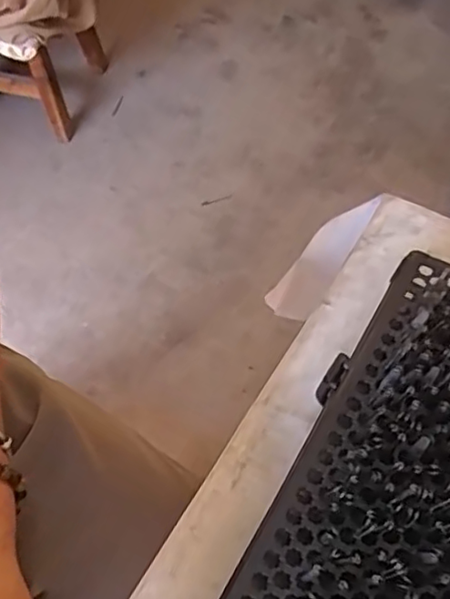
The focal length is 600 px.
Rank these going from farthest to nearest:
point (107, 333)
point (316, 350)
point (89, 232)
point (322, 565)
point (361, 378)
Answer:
point (89, 232), point (107, 333), point (316, 350), point (361, 378), point (322, 565)

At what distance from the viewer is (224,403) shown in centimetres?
104.0

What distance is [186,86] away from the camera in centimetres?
142.3

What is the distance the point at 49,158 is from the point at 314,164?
2.007ft

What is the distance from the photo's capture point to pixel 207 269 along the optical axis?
46.18 inches

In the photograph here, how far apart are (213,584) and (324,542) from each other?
0.256 feet

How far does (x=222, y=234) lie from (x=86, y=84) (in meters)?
0.533

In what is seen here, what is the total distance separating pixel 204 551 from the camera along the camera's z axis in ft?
1.098

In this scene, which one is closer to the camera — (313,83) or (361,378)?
(361,378)

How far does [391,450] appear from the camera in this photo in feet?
1.017

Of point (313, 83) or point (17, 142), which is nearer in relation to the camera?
point (17, 142)

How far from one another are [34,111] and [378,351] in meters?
1.205

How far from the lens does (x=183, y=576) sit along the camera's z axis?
0.326m

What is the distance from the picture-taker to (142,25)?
1.569 metres

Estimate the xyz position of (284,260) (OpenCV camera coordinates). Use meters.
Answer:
(0.116, -0.075, 1.208)

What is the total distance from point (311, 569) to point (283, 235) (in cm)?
102.0

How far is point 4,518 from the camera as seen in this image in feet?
0.765

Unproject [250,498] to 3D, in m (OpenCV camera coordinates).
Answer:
(0.015, 0.119, 0.353)

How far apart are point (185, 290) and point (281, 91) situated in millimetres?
719

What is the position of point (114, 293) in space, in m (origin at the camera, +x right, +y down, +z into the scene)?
(-0.214, -0.011, 1.139)

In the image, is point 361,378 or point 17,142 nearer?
point 361,378

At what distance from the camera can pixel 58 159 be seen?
133.0 centimetres

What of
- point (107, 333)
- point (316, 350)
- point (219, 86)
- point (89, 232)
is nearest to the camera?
point (316, 350)
